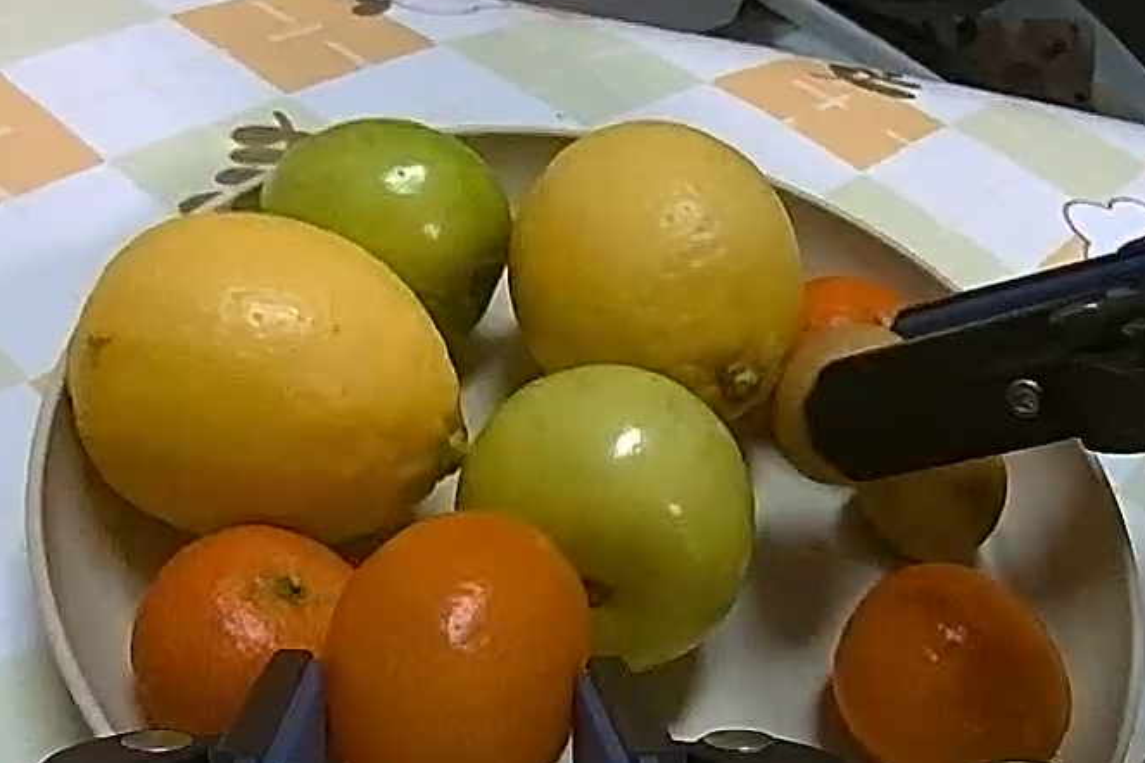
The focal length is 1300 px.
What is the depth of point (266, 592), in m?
0.182
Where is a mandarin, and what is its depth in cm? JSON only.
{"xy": [461, 634], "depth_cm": 14.9}
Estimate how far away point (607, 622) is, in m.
0.190
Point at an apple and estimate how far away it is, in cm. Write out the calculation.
Location: (615, 463)
Edge pixels: (522, 389), (728, 610)
Apparent size = √((728 − 522)² + (610 − 389)²) = 302 px
Actual size ≈ 4.7 cm
Distance = focal length × actual size / apparent size = 1300 × 4.7 / 302 = 20.2 cm
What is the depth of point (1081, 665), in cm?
20.8
